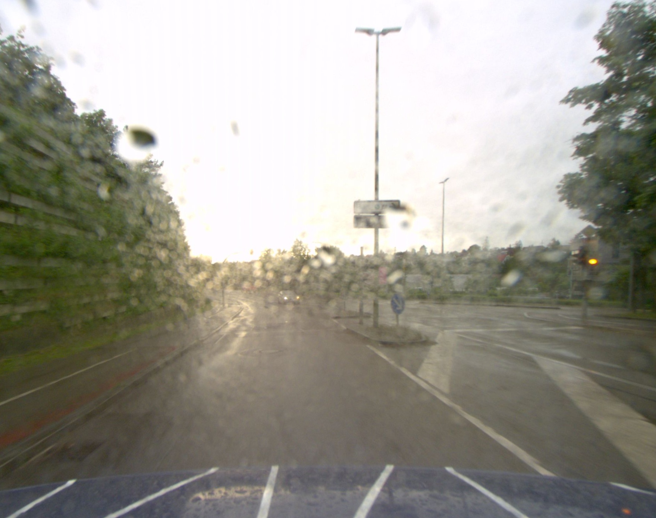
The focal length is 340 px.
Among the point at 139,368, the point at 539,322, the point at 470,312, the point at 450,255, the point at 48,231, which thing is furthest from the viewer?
the point at 450,255

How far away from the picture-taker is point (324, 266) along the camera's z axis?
53.2 metres

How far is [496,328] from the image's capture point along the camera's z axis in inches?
561

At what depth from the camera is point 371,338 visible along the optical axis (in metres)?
10.2

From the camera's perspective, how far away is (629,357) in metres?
8.65

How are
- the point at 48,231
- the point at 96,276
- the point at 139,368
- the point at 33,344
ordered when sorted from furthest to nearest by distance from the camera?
the point at 96,276 > the point at 48,231 > the point at 33,344 > the point at 139,368

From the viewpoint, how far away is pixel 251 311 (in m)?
26.5

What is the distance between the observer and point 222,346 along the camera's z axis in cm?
999

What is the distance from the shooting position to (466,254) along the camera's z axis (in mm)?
30483

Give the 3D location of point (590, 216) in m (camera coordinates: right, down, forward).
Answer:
(11.71, -1.77, 17.88)

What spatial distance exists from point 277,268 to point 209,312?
41.9 metres

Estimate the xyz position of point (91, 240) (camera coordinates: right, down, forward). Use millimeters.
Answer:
(-9117, -733, 11972)

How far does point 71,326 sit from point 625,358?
46.0 ft

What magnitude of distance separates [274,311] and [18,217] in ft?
59.7

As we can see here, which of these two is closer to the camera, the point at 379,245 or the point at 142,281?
the point at 379,245

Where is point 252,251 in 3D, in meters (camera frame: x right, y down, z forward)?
(-8.76, -0.77, 37.68)

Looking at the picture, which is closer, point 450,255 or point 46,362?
point 46,362

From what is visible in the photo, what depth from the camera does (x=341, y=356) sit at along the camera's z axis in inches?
332

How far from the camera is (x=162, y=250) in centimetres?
2237

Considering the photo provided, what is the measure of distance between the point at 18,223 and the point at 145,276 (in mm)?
9635

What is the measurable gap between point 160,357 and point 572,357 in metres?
9.60

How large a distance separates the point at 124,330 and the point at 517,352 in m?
12.7
